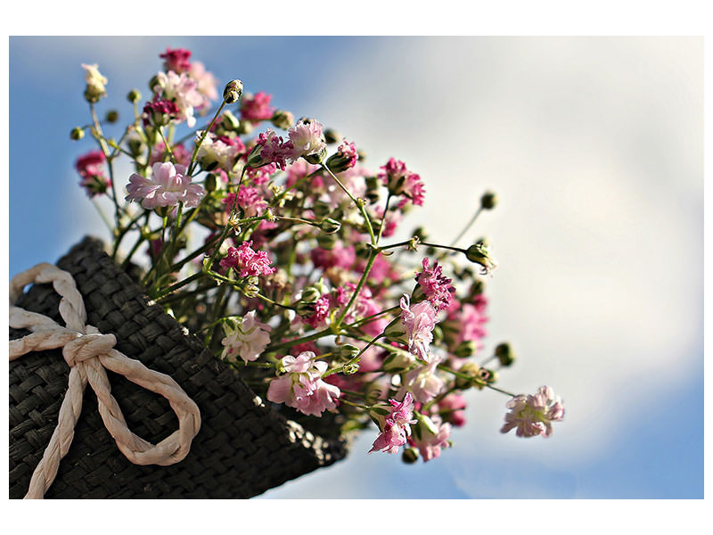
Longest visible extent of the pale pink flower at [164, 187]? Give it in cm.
1.1 cm
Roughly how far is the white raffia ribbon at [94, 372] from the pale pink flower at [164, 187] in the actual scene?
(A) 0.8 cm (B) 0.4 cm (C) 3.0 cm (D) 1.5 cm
C
